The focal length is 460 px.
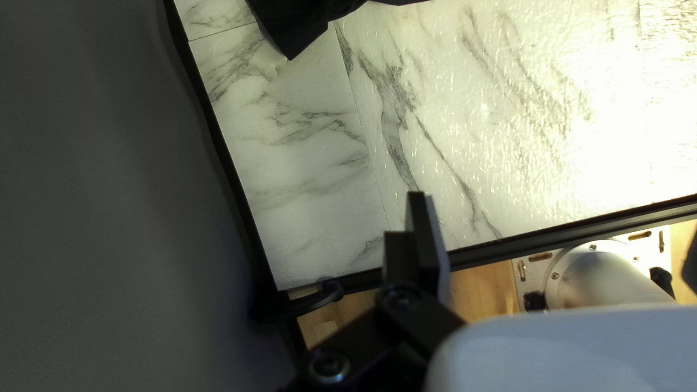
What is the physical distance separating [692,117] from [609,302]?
0.233 m

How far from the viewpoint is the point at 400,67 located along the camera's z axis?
50.5 cm

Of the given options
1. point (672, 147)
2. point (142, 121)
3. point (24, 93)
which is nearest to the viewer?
point (24, 93)

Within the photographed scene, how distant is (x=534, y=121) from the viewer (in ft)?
1.680

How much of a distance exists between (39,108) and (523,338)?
1.164 ft

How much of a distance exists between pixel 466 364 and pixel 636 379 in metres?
0.025

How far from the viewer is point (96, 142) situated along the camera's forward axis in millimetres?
370

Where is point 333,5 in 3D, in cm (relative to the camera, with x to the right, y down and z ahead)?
(-1.4, -18.7, 47.0)

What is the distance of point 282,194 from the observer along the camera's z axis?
55.5 centimetres

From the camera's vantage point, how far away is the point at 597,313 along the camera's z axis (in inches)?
3.16

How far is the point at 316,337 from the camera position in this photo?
61.9 centimetres

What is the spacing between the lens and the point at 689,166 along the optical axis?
0.515m

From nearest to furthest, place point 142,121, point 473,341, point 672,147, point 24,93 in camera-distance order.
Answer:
1. point 473,341
2. point 24,93
3. point 142,121
4. point 672,147

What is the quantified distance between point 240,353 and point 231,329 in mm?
32

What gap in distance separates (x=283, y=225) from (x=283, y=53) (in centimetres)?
19.7

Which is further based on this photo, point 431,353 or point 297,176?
point 297,176

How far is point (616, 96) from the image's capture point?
19.64 inches

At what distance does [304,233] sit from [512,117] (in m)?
0.274

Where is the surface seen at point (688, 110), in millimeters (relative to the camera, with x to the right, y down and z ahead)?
(370, -93, 497)

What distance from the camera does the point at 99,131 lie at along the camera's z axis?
37.6cm

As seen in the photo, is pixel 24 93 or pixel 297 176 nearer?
pixel 24 93

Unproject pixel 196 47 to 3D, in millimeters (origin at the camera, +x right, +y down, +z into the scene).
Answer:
(-161, -158, 512)

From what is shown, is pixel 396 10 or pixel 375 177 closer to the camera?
pixel 396 10
